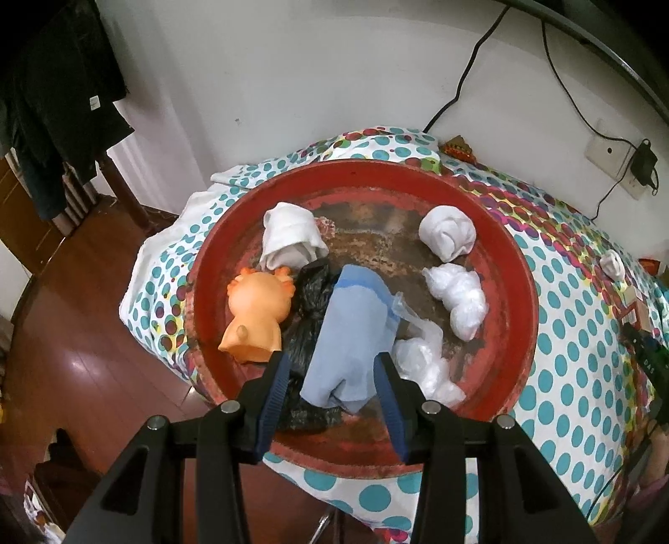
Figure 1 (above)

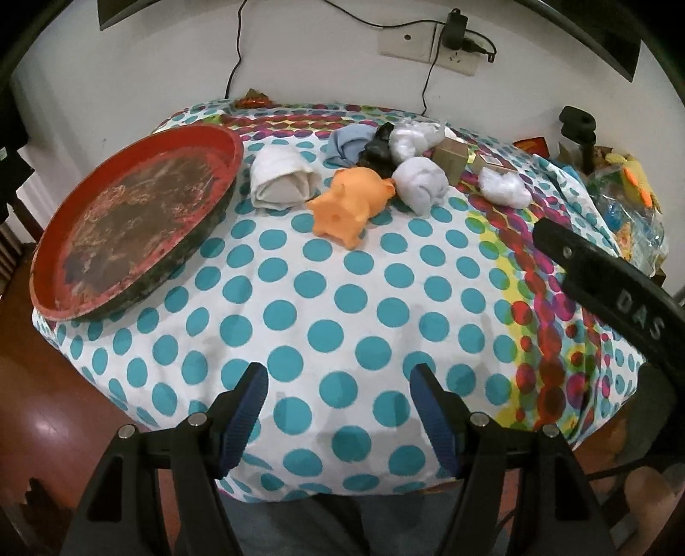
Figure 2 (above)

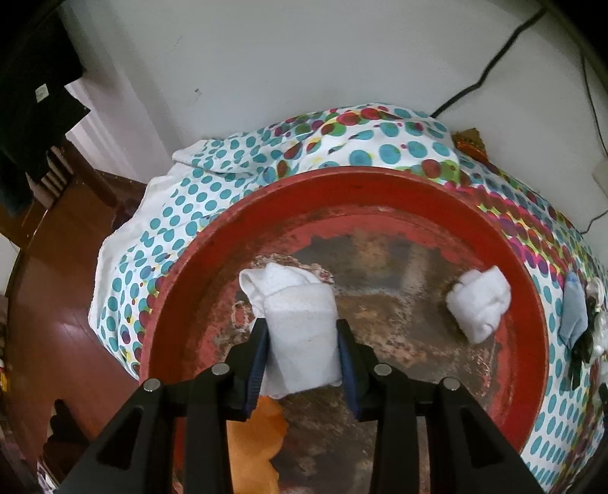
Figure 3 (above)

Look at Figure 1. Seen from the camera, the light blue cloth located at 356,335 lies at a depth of 0.155 m.
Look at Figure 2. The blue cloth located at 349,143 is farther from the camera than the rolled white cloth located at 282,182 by 0.049 m.
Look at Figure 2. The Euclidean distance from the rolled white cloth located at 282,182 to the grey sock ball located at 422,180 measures 0.123 m.
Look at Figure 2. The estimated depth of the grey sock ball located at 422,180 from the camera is 0.211 m.
